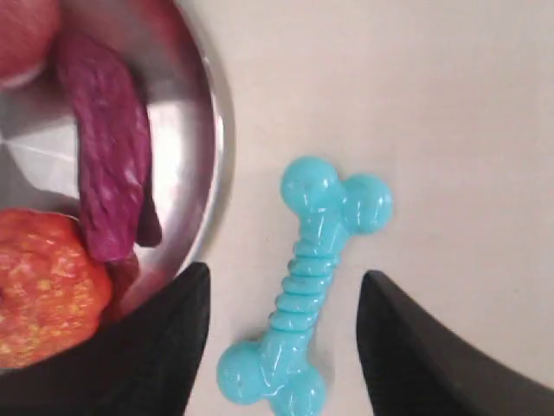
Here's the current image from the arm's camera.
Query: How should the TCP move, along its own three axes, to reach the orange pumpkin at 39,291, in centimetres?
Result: 11.2 to the left, 4.2 down, 7.4 forward
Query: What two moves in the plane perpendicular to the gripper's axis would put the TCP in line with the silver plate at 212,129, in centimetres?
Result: 3.6 to the left, 2.1 up
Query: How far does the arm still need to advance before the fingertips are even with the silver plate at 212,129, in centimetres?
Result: 14.1
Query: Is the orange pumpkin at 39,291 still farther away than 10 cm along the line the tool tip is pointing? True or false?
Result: False
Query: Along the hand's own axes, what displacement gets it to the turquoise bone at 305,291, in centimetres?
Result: 1.5 to the right, 5.6 down, 9.2 forward
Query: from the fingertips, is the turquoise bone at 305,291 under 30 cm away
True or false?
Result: True
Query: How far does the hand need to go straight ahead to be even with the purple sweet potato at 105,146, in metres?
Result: 0.112
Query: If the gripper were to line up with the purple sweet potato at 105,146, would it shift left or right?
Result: left
